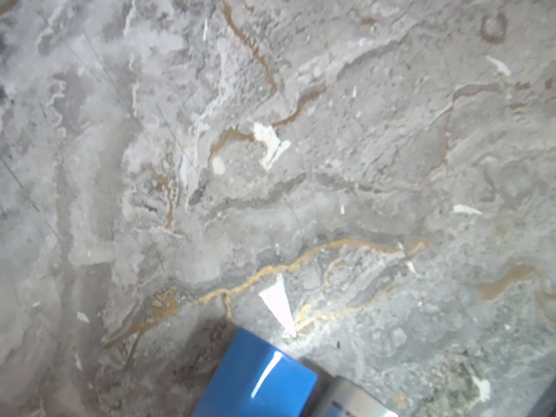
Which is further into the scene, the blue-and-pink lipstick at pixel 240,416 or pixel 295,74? Pixel 295,74.
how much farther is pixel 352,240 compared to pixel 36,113 About 4.4 cm.
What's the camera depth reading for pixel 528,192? About 16.6 cm.
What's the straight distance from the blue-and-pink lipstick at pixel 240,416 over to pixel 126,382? About 3.3 cm.
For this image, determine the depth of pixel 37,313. About 7.6 cm.
